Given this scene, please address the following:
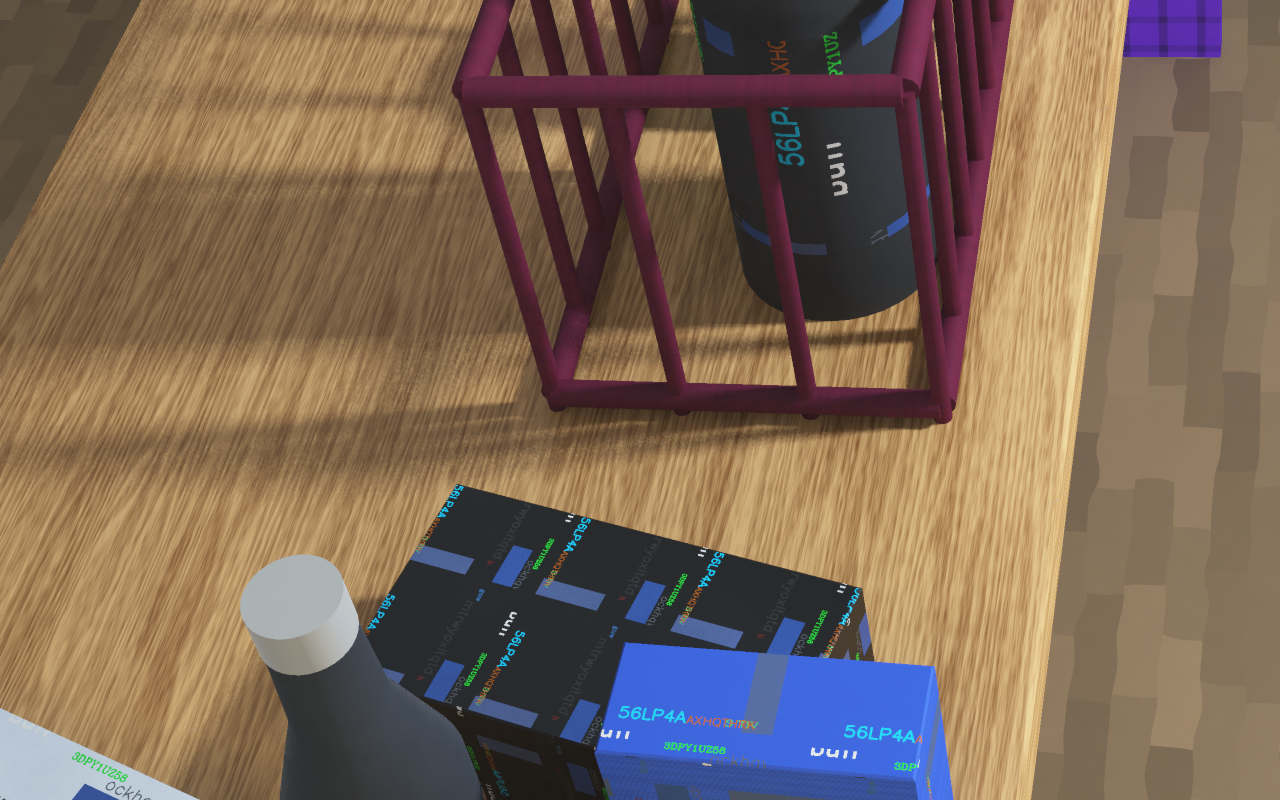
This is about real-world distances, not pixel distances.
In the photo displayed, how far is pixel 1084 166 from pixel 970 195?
7.8 cm

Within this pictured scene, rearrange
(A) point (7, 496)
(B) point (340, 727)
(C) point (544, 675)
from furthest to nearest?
(A) point (7, 496) > (C) point (544, 675) > (B) point (340, 727)

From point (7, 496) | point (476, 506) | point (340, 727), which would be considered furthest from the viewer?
point (7, 496)

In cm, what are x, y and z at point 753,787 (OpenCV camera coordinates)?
(3.4, 11.4, 72.2)

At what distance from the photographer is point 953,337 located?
1009 mm

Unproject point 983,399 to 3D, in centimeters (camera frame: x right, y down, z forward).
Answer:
(14.1, 0.0, 100.1)

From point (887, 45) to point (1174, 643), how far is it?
80.7 cm

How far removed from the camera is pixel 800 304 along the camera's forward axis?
963mm

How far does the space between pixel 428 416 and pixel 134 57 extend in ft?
1.065

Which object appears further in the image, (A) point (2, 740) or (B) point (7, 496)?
(B) point (7, 496)

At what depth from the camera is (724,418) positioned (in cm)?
101.9

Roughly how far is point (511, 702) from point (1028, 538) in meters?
0.221

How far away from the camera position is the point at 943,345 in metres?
0.965

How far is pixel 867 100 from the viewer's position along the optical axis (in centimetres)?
87.0

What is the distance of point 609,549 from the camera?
0.901 metres

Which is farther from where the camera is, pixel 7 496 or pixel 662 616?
pixel 7 496

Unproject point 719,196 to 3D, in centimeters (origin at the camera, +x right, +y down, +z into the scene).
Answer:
(3.6, -9.2, 111.0)

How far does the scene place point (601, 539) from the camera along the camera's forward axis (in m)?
0.905

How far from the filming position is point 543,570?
0.899 meters

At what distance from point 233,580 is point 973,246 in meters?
0.342

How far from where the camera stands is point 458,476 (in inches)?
40.25

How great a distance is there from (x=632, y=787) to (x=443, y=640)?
16.7cm
